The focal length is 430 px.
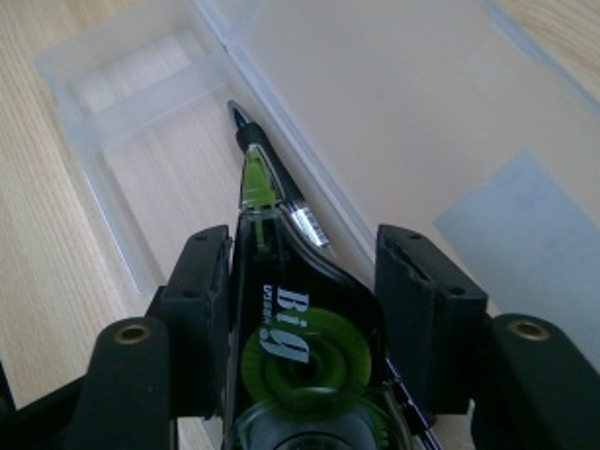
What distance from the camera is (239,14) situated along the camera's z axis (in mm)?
201

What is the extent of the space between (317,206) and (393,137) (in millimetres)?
43

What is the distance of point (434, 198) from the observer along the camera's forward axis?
0.168m

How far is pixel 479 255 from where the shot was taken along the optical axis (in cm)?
16.0

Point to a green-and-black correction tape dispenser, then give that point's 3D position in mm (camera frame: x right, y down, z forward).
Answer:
[294, 337], at (-1, 23, 86)

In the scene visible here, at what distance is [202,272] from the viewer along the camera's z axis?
0.250ft

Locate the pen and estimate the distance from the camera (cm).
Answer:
[245, 134], 17.0 cm

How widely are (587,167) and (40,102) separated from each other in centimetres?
23.2

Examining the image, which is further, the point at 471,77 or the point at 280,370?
the point at 471,77

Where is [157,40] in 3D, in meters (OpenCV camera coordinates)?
(-0.068, -0.088, 0.197)

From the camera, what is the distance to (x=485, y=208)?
0.166 meters

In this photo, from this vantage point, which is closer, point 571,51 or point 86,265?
point 86,265

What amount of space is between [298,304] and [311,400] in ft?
0.062

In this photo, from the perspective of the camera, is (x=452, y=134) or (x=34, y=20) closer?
(x=452, y=134)

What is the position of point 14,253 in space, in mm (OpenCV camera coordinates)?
(-114, 11, 161)

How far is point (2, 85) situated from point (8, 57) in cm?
1.6

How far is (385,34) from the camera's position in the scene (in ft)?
0.638

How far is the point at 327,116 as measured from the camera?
0.181m

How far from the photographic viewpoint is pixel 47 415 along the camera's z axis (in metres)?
0.058
